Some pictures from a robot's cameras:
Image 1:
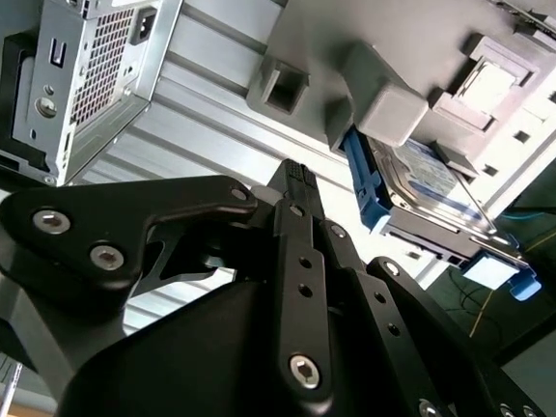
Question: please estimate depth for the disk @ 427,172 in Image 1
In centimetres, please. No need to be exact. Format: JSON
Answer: {"answer_cm": 28}

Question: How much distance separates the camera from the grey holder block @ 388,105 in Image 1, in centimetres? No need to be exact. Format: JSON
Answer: {"answer_cm": 19}

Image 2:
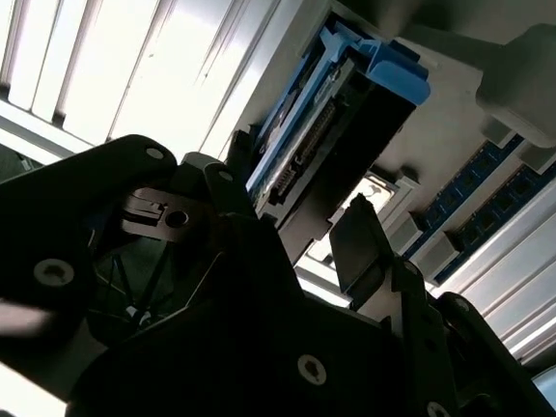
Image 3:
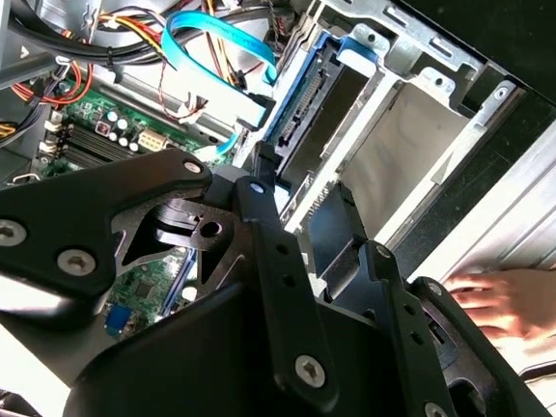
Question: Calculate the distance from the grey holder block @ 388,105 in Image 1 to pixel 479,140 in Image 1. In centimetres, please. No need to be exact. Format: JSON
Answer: {"answer_cm": 20}

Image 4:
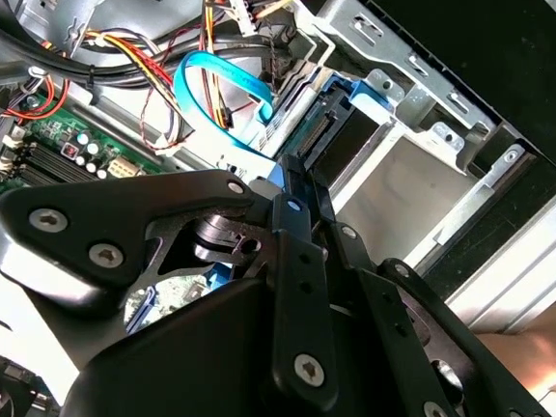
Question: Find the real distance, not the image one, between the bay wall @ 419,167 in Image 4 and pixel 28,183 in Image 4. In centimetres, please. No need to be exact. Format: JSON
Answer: {"answer_cm": 29}

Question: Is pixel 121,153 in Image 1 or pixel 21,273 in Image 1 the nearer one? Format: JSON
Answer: {"answer": "pixel 21,273 in Image 1"}

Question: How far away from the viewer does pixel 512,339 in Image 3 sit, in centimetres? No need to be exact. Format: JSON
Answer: {"answer_cm": 38}

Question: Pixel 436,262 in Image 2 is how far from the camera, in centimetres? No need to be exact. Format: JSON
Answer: {"answer_cm": 30}

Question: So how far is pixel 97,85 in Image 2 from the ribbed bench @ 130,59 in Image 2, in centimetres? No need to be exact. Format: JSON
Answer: {"answer_cm": 3}

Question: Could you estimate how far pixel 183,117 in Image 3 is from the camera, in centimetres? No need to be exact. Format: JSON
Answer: {"answer_cm": 31}

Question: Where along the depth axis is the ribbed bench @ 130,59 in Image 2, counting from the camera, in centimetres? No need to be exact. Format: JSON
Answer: {"answer_cm": 25}

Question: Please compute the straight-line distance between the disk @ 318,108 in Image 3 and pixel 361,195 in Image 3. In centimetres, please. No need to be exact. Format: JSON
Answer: {"answer_cm": 13}

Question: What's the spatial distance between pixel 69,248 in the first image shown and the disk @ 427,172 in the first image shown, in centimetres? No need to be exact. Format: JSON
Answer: {"answer_cm": 26}

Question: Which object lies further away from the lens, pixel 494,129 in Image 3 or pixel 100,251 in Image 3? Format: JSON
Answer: {"answer": "pixel 494,129 in Image 3"}

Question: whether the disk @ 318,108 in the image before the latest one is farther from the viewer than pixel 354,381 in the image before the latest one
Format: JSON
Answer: {"answer": true}

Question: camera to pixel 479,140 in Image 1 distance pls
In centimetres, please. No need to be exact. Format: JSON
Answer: {"answer_cm": 35}

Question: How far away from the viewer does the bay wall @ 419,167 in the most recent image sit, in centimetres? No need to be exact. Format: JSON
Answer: {"answer_cm": 24}

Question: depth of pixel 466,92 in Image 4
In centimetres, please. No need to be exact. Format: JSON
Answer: {"answer_cm": 14}

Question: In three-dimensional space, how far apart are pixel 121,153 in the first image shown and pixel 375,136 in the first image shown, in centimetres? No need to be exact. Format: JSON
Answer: {"answer_cm": 27}

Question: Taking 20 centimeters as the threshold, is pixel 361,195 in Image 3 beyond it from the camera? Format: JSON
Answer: {"answer": true}

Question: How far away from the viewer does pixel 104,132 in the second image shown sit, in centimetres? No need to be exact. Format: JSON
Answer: {"answer_cm": 28}

